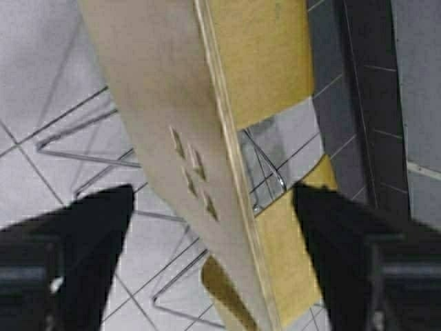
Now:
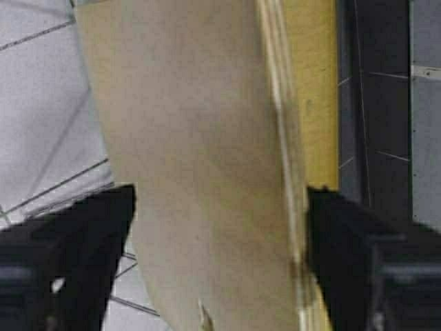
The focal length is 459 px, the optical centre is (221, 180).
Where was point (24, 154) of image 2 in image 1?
[30, 88]
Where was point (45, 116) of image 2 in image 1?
[44, 51]
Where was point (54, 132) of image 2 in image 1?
[53, 64]
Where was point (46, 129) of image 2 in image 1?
[46, 63]
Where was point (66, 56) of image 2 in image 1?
out of view
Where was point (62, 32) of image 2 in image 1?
out of view
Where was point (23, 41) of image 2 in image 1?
out of view
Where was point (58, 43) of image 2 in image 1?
out of view
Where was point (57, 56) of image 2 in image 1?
out of view
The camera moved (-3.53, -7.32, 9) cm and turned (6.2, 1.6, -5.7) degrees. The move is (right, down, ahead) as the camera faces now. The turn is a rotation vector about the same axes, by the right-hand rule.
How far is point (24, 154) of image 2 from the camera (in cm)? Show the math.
Match in image 1: (30, 88)
Lens distortion: small
Without the rotation = (30, 88) rotated by (-6.2, -1.6, 5.7) degrees = (26, 119)
Shift in y = 119 - 154 = -35 px
Pixels from centre = 119 - 180 = -61 px
Depth = (focal length · move down - pixels from centre · move ahead) / shift = (459 · (-7.32) - (-61) · 9) / (-35) = (-3359.88 - (-549)) / (-35) = -2810.88 / (-35) = 80.3 cm
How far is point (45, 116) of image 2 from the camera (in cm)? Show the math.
Match in image 1: (44, 51)
Lens distortion: small
Without the rotation = (44, 51) rotated by (-6.2, -1.6, 5.7) degrees = (45, 85)
Shift in y = 85 - 116 = -31 px
Pixels from centre = 85 - 180 = -95 px
Depth = (focal length · move down - pixels from centre · move ahead) / shift = (459 · (-7.32) - (-95) · 9) / (-31) = (-3359.88 - (-855)) / (-31) = -2504.88 / (-31) = 80.8 cm
